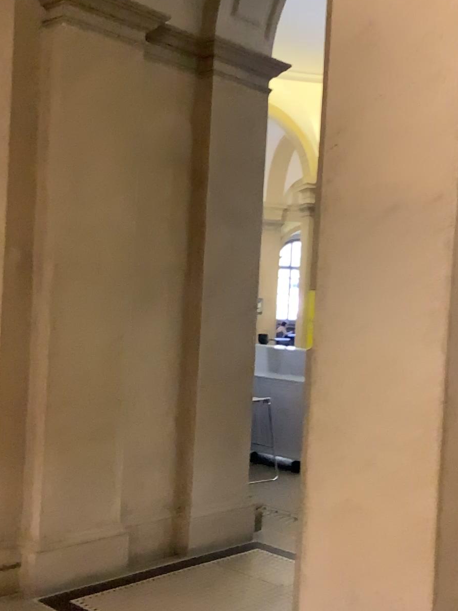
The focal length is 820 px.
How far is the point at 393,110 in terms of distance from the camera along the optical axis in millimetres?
2671

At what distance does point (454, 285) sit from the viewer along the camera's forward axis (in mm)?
2537

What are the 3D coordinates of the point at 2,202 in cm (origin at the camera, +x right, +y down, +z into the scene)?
(-120, -55, 440)

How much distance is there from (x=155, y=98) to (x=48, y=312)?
1482mm

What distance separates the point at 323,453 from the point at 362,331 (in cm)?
45

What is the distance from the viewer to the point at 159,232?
499 cm

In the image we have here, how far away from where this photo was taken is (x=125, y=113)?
15.4ft

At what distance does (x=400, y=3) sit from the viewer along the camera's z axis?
8.75ft

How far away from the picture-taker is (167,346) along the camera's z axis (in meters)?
5.01

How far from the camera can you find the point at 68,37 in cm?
444

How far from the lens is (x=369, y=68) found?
2.75 metres

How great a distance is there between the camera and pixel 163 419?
496 cm

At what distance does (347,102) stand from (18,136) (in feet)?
7.34

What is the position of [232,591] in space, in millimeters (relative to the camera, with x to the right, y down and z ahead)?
(18, 1550, 4398)

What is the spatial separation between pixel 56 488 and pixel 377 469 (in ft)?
7.52

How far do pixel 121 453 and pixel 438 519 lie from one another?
8.29 feet

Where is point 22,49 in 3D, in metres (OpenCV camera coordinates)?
(-1.10, -1.37, 4.46)
